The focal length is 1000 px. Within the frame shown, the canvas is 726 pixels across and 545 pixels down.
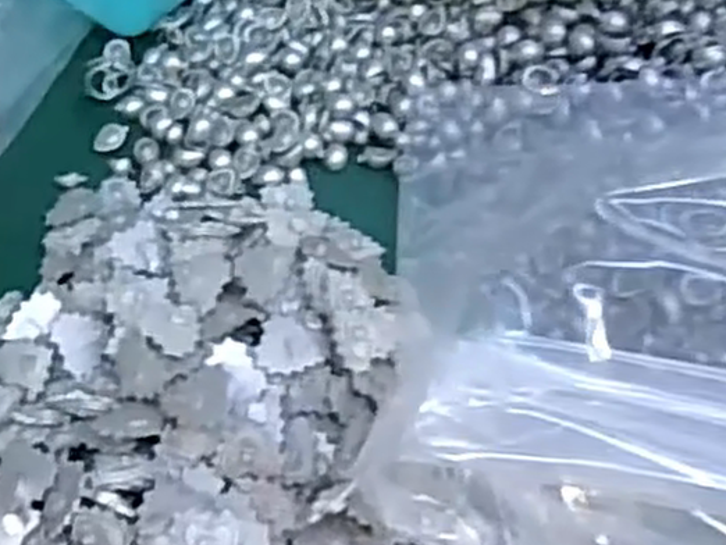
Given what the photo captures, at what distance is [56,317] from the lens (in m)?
0.32

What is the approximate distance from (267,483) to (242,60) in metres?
0.17

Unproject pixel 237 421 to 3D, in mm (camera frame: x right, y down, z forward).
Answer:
(-37, 42, 295)

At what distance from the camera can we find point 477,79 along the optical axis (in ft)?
1.28

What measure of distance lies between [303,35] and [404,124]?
5.9 cm

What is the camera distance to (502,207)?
14.70 inches

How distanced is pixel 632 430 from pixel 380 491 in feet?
0.22

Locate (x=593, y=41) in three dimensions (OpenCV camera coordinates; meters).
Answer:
(0.085, -0.088, 0.381)

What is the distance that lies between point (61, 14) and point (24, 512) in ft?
0.68

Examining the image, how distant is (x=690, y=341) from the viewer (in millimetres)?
343

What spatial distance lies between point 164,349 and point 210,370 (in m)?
0.02

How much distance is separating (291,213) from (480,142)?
0.08m

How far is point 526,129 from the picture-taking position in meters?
0.38

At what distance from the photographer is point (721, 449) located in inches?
10.22

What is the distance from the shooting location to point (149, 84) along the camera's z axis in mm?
386

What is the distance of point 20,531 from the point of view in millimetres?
290

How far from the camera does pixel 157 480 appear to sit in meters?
0.30

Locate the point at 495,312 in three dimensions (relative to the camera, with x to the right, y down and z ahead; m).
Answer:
(0.045, 0.012, 0.360)
